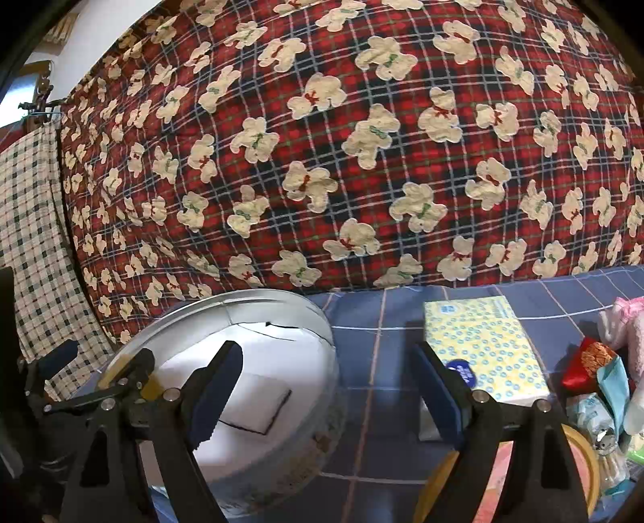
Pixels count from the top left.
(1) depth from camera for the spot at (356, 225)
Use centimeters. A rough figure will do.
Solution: Estimated at 33cm.
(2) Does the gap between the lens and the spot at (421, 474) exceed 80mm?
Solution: yes
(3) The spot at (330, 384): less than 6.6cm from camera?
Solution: no
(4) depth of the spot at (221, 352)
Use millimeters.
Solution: Maybe 99mm.
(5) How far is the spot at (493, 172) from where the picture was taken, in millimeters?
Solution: The spot at (493, 172) sits about 253mm away.
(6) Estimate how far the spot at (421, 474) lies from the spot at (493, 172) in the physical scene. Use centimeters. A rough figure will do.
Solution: Around 35cm, point to point.
